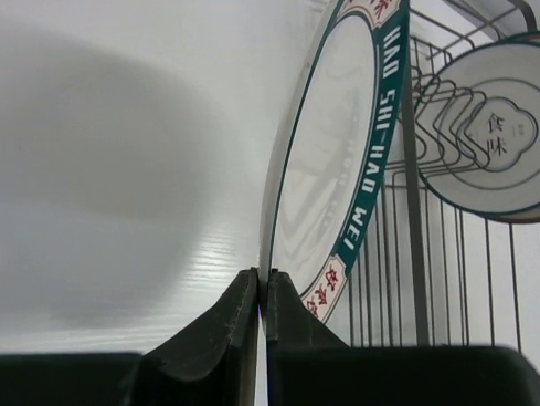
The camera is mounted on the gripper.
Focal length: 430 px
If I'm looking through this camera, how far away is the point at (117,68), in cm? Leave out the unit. 29.8
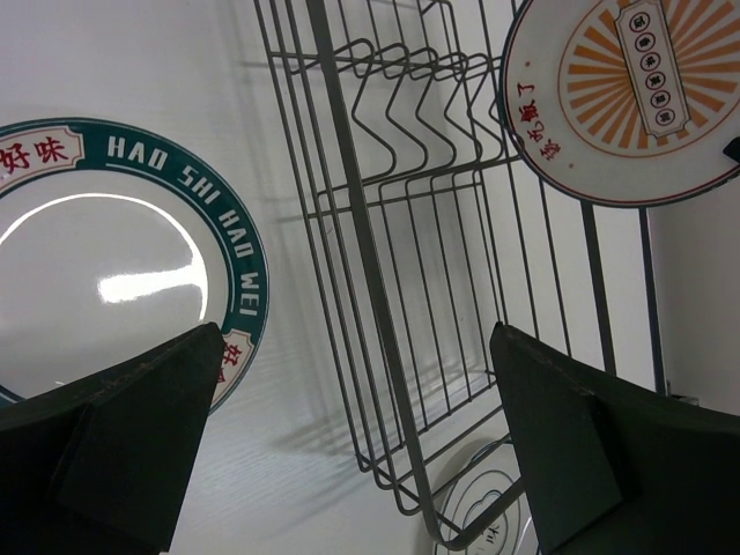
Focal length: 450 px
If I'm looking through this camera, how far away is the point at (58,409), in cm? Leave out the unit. 7.9
